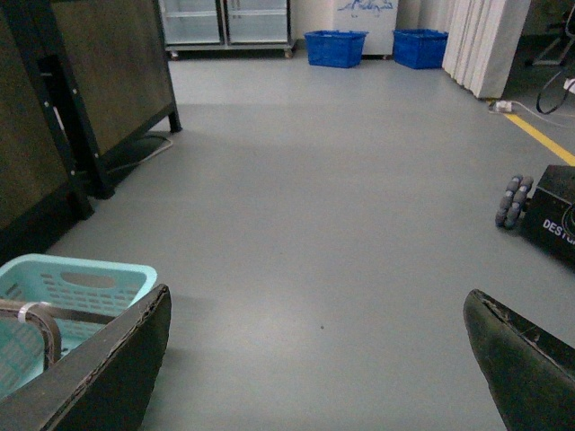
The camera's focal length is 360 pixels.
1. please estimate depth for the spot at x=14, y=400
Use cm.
The camera is 6.0 cm from the spot at x=14, y=400.
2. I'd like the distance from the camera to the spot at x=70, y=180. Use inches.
It's 41.1 in away.
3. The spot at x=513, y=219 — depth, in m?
Its depth is about 0.994 m.
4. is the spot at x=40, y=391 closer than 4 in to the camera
Yes.
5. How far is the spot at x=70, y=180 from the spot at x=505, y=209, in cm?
Looks like 126.1 cm.
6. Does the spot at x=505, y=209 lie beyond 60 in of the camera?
No.
